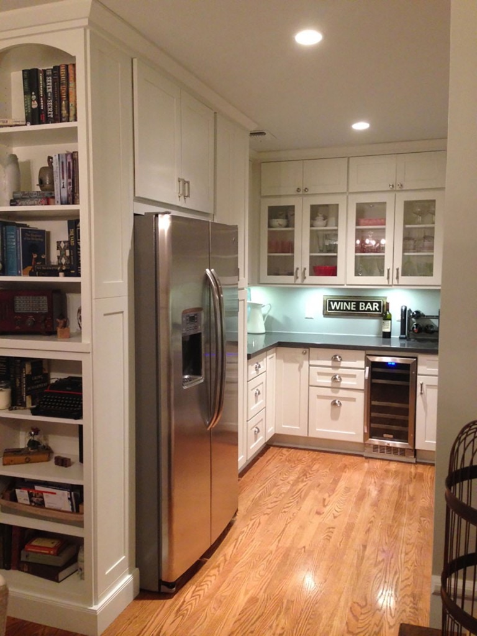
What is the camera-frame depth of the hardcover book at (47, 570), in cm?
241.2
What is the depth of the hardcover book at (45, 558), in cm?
243.0
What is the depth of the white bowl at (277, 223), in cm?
479.7
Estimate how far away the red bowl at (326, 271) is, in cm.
469.9
